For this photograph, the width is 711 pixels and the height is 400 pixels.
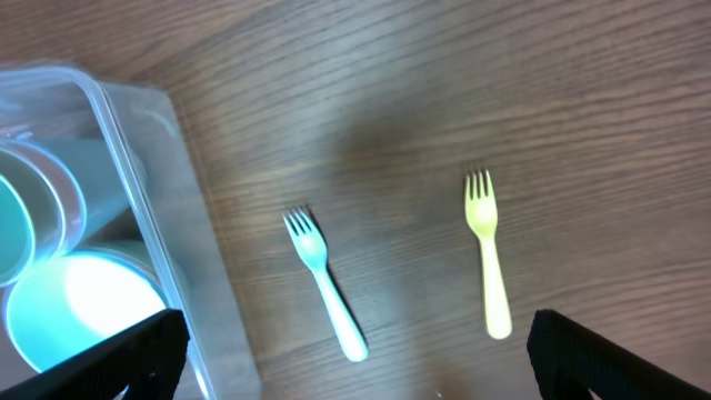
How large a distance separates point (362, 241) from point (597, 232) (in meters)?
0.199

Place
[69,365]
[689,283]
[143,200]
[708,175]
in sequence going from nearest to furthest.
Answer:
[69,365], [143,200], [708,175], [689,283]

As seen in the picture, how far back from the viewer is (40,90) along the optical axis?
212mm

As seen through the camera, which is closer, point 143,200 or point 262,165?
point 143,200

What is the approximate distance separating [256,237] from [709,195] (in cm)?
37.6

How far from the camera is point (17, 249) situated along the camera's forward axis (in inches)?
7.50

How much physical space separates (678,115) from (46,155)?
43.4 cm

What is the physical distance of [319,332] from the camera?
0.338 meters

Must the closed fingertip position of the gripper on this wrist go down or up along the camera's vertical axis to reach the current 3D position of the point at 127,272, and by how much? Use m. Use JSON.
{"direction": "down", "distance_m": 0.027}

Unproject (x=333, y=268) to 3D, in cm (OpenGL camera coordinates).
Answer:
(-1.6, -6.2, -31.9)

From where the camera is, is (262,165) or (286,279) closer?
(262,165)

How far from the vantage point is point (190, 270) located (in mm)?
322

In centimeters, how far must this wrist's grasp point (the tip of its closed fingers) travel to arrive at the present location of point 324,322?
25.4

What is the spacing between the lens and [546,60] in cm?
26.6

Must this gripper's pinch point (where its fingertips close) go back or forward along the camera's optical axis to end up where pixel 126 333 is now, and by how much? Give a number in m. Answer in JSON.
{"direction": "back", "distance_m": 0.018}

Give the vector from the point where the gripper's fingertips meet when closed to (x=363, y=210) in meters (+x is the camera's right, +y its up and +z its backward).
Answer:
(0.010, 0.025, -0.209)

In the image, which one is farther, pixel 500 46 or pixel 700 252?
pixel 700 252

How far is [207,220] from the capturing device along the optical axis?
1.017 ft

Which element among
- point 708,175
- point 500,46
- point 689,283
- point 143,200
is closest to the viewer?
point 143,200

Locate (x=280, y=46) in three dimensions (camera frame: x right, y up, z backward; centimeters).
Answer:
(-5.4, 11.4, -26.9)

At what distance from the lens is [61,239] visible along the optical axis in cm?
20.6

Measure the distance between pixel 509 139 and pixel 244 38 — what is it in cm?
21.8

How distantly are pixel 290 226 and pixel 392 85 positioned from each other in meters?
0.141

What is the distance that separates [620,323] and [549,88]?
0.743 feet

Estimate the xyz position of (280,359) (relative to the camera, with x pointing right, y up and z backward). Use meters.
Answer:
(-0.070, -0.156, -0.348)

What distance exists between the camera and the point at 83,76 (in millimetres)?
186

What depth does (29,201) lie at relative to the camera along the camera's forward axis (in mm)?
182
